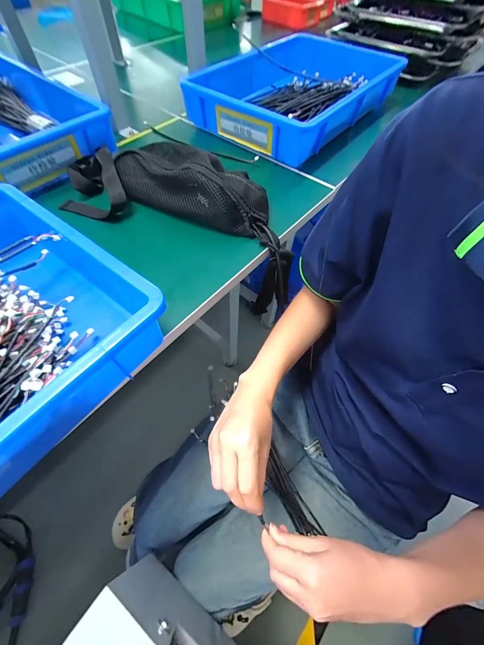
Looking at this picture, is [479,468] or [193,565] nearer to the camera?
[479,468]

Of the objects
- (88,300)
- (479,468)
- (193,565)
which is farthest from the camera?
(193,565)

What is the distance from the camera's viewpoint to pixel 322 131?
48.2 cm

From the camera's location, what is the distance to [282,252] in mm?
403

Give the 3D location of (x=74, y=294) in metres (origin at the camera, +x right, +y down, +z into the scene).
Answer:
(-0.211, -0.036, 0.343)

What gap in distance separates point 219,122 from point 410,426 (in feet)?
1.935

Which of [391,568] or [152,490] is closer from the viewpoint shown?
[391,568]

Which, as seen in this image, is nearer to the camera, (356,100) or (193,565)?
(193,565)

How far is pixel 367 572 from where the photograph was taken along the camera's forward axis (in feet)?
0.767

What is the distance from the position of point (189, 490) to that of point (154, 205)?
18.17 inches

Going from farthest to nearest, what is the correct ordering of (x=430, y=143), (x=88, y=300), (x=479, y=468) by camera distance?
(x=88, y=300) → (x=479, y=468) → (x=430, y=143)

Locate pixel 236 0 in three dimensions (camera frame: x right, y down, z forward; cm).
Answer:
(-1.9, -119.8, 101.7)

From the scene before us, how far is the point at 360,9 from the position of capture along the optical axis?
0.727 metres

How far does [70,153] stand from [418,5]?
0.954 meters

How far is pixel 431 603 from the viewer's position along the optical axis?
233mm

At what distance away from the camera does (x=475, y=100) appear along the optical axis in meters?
0.179

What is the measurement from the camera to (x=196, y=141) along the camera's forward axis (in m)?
0.607

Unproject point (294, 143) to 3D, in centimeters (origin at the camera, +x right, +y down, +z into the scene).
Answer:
(8.8, -30.1, 45.9)

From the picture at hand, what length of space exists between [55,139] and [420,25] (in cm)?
92.6

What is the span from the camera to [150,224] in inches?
17.27

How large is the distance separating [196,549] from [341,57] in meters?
1.074

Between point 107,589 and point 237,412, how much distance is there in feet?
0.762

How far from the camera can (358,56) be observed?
64.7 cm
